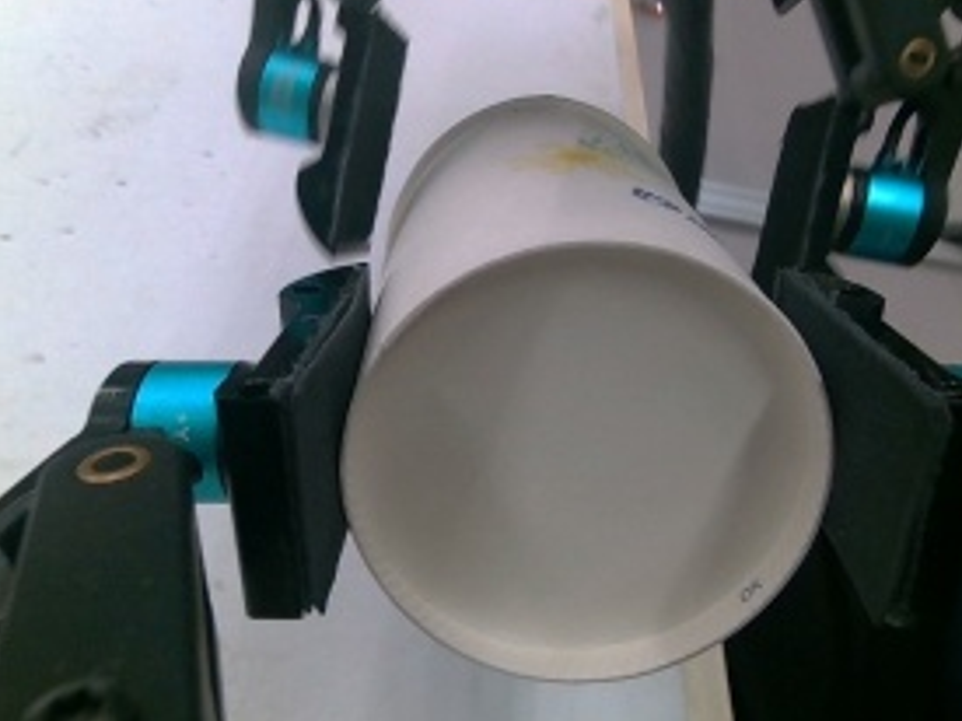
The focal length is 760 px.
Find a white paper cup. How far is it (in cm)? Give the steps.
Position in the image: (589, 446)
Endpoints: (368, 557), (736, 267)
Apparent size = sqrt((736 - 368)^2 + (557 - 267)^2) = 469 px
Actual size: about 5.1 cm
Depth = focal length * actual size / apparent size = 760 * 5.1 / 469 = 8.3 cm
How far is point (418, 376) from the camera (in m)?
0.081
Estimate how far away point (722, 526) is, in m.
0.086
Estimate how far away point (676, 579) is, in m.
0.087
